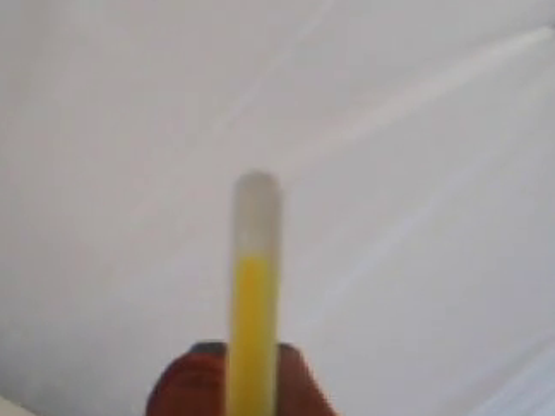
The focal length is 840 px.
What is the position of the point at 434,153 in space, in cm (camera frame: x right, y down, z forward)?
(26.0, -9.2, 141.5)

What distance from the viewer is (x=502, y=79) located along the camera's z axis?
1.396 metres

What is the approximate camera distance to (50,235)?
106.0 cm

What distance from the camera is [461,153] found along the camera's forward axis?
145.9 centimetres

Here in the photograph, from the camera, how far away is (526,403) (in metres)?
2.329

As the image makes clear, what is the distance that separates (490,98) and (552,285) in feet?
2.337

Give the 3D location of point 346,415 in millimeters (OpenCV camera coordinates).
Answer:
(145, 435, 1803)

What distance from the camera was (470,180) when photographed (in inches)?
59.99

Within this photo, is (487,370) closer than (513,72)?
No

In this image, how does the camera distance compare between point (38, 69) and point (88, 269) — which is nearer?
point (38, 69)

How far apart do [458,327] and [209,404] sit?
180.4 cm

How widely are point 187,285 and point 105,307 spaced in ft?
0.439

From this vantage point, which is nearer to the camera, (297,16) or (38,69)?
(38,69)

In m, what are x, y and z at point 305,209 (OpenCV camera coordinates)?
(0.044, 0.003, 1.316)

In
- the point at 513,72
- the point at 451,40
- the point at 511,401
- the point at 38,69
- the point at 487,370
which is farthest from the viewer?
the point at 511,401

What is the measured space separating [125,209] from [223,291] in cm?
27.9

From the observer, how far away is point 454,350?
1.899m

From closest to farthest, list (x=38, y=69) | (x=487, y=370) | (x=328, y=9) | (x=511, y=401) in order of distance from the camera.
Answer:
1. (x=38, y=69)
2. (x=328, y=9)
3. (x=487, y=370)
4. (x=511, y=401)

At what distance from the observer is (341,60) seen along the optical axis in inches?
45.74

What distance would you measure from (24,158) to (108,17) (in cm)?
19.3

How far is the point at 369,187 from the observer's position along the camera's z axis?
4.492 ft

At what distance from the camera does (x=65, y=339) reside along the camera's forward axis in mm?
1191

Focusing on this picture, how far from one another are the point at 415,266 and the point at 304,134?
0.492m
